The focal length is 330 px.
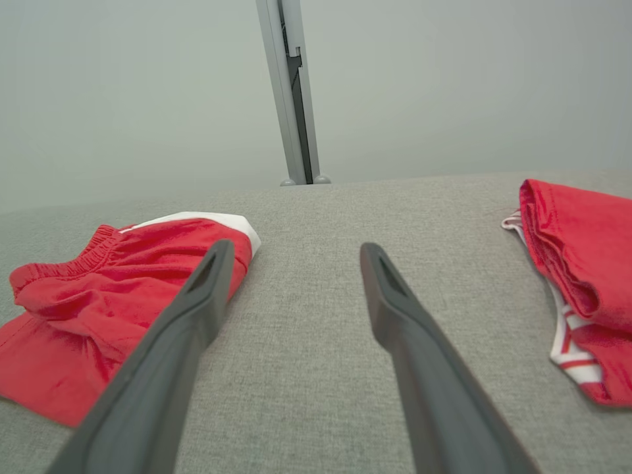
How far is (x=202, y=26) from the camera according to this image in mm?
571

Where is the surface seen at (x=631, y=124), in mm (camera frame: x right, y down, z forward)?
(573, -205, 588)

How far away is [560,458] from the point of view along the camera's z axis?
13.9cm

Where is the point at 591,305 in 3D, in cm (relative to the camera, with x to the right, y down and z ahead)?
(14.3, 3.6, 17.1)

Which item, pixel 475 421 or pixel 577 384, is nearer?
pixel 475 421

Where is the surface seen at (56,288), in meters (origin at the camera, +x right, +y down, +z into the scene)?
(-0.160, 0.032, 0.188)

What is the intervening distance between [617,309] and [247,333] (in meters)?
0.198

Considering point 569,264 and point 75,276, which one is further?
point 75,276

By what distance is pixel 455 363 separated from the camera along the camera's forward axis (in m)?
0.067

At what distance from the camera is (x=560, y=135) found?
24.23 inches

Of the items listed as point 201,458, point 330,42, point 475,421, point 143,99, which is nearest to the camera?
point 475,421

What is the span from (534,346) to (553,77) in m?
0.589

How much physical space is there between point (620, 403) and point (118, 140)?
86.9cm

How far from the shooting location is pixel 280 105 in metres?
0.644

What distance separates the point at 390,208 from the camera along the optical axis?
0.332 meters

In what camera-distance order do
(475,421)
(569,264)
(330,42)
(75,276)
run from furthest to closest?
(330,42), (75,276), (569,264), (475,421)

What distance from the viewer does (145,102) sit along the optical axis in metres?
0.656

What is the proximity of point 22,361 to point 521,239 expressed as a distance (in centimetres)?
36.1

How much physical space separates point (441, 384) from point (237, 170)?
2.355 feet

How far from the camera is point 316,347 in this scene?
0.639ft

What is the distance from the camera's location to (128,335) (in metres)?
0.169

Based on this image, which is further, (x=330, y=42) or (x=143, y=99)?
(x=143, y=99)

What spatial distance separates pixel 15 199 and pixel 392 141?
1016 mm
